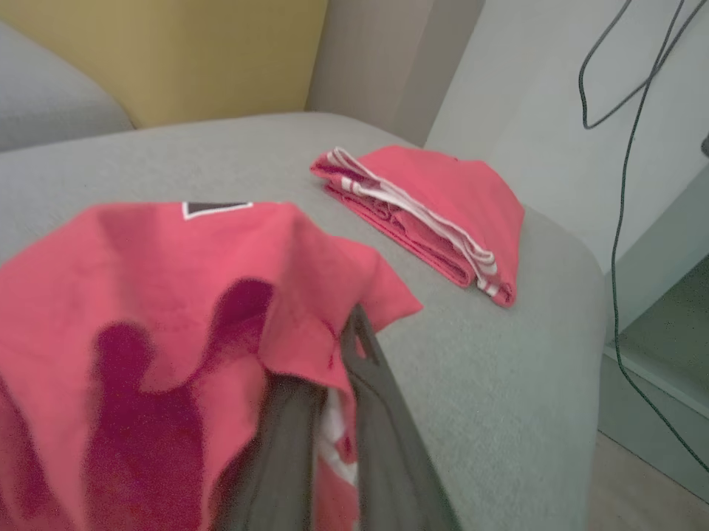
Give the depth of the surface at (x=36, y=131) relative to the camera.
The camera is 406 mm from the surface at (x=36, y=131).
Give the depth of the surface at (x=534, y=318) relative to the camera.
The camera is 326 mm from the surface at (x=534, y=318).
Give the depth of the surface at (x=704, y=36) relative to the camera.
The camera is 595 mm from the surface at (x=704, y=36).
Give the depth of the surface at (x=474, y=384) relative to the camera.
The camera is 238 mm from the surface at (x=474, y=384).
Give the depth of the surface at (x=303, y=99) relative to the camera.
The camera is 717 mm from the surface at (x=303, y=99).
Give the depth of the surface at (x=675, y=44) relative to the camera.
The camera is 624 mm from the surface at (x=675, y=44).
